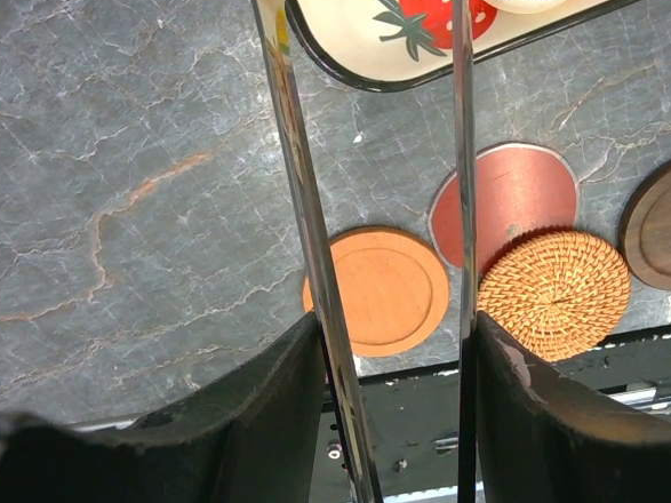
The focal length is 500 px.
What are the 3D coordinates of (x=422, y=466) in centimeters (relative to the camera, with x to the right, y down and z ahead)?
(6.6, 16.4, 36.7)

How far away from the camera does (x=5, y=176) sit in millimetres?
284

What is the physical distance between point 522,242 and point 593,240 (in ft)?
0.14

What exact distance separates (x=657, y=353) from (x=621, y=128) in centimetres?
17.0

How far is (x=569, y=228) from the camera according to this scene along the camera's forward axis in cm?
27.9

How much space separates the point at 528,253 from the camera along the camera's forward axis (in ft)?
0.92

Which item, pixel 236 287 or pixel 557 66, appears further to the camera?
pixel 236 287

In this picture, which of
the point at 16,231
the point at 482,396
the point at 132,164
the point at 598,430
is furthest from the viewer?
the point at 16,231

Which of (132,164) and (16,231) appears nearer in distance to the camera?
(132,164)

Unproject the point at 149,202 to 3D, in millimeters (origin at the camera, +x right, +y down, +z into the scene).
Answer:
(-101, -27, 287)

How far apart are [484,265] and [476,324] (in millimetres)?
175

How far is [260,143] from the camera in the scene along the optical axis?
26.8 cm

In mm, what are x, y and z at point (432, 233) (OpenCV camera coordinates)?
(57, -10, 286)

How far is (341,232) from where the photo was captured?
0.947 ft

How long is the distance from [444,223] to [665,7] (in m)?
0.16

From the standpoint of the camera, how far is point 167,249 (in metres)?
0.30

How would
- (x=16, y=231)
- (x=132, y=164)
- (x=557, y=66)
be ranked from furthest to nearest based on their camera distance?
1. (x=16, y=231)
2. (x=132, y=164)
3. (x=557, y=66)

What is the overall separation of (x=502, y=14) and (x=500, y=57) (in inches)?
0.85

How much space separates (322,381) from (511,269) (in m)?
0.19

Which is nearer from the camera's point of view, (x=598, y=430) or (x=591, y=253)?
(x=598, y=430)

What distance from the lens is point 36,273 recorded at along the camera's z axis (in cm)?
31.1

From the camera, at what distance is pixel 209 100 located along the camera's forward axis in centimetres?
26.0

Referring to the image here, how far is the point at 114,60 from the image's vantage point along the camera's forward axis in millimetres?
254
